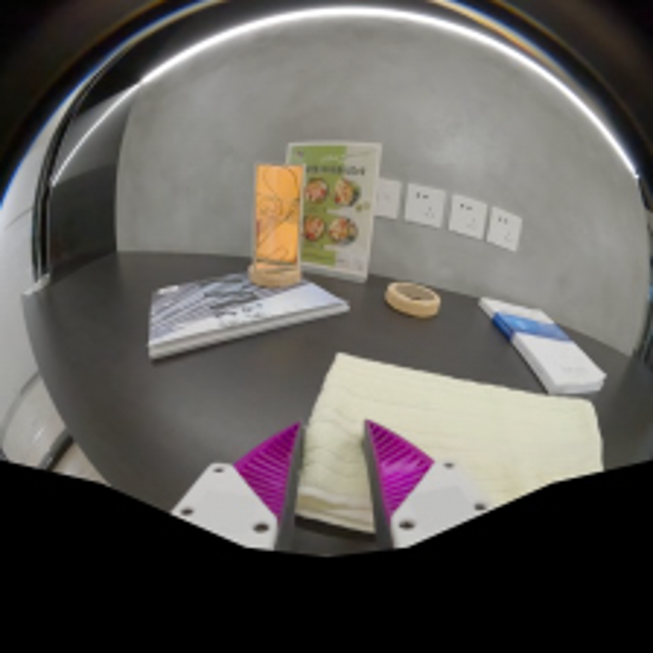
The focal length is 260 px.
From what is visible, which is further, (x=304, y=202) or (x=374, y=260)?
(x=374, y=260)

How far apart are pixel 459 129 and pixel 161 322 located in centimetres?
70.4

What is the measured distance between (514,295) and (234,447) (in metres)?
0.659

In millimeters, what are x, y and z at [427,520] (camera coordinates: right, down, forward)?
(33, 65, 61)

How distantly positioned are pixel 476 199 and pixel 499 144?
0.180 meters

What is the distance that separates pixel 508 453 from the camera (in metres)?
0.157

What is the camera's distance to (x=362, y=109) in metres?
0.422

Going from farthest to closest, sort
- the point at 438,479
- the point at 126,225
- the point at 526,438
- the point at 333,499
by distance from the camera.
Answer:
the point at 126,225 → the point at 526,438 → the point at 333,499 → the point at 438,479

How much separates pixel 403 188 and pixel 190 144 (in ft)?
2.126

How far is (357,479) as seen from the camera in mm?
145

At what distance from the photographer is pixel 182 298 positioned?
0.391 m

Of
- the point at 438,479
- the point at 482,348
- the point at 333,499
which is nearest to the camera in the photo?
the point at 438,479

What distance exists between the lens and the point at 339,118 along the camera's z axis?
0.446 meters

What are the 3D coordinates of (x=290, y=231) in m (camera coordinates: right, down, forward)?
(-0.064, -0.163, 0.419)

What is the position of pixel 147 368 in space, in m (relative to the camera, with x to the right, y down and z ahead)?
(-0.209, 0.050, 0.239)

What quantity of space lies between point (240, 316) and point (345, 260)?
0.287 meters

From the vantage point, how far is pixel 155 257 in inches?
26.51

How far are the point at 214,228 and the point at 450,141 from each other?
66.6 cm

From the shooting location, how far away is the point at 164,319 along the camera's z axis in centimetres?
32.5

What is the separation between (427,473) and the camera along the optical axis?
0.092 metres

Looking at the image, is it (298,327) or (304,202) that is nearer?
(298,327)

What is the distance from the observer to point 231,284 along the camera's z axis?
45.8cm

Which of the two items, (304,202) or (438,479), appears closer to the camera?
(438,479)
